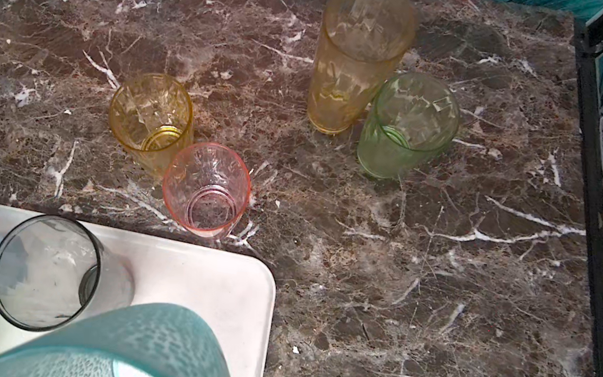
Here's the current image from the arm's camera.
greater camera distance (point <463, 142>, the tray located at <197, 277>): point <463, 142>
